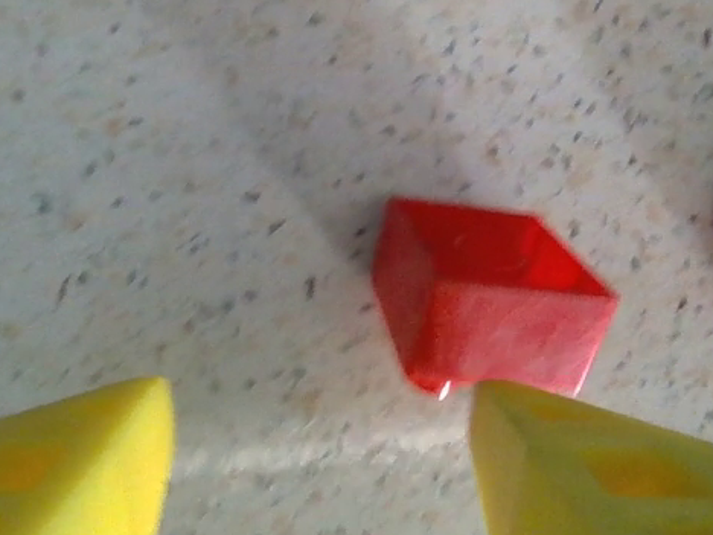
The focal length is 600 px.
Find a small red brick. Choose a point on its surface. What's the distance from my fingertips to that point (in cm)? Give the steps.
Where the fingertips would meet: pixel (320, 409), depth ≈ 9.3 cm
Small red brick: pixel (488, 314), depth ≈ 9.2 cm
Forward = object depth - fingertip depth = 9.2 - 9.3 = -0.1 cm
Right of the fingertips ≈ 2.6 cm
Down from the fingertips ≈ -1.5 cm
Distance = √(forward² + right² + down²) = √((-0.1)² + 2.6² + (-1.5)²) = 3.0 cm
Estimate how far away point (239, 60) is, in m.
0.117
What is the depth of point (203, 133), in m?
0.116
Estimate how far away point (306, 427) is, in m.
0.123
